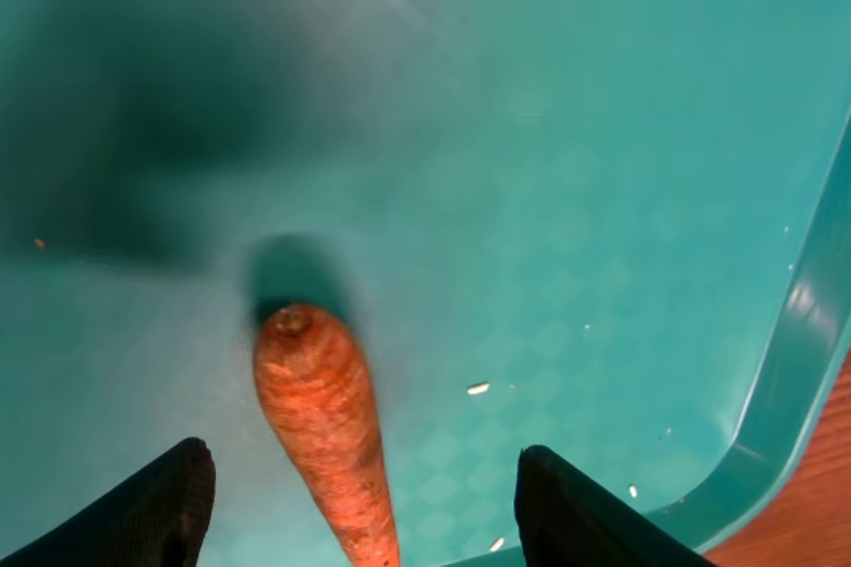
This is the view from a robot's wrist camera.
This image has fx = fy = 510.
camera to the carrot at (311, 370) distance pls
11.1 cm.
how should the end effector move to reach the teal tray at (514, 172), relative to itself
Right by 3.9 cm, up by 4.0 cm, forward by 6.2 cm.
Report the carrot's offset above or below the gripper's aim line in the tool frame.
Up by 0.6 cm.
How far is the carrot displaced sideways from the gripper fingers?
Left by 1.1 cm.
